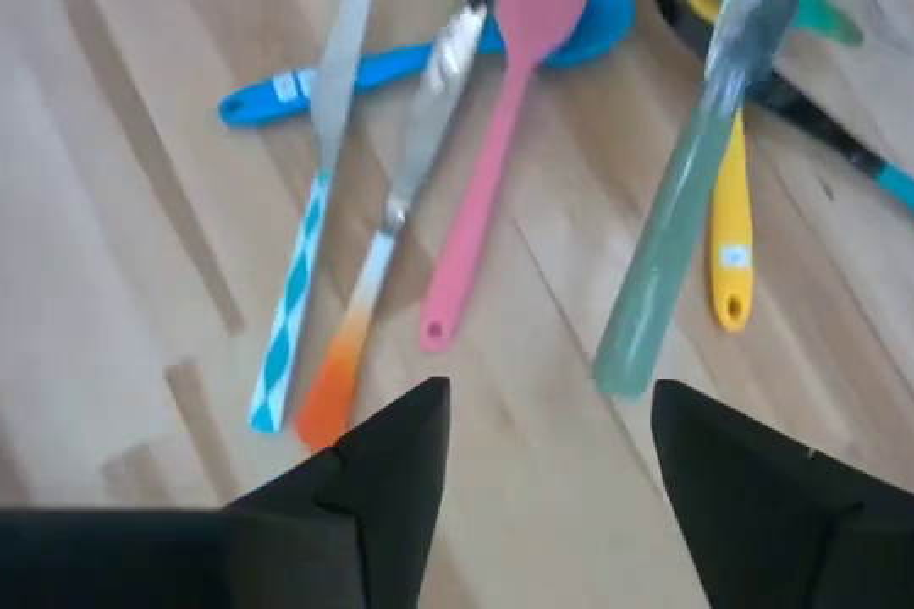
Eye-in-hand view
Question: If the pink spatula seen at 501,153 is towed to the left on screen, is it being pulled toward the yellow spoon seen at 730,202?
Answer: No

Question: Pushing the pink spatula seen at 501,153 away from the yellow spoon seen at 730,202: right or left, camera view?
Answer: Left

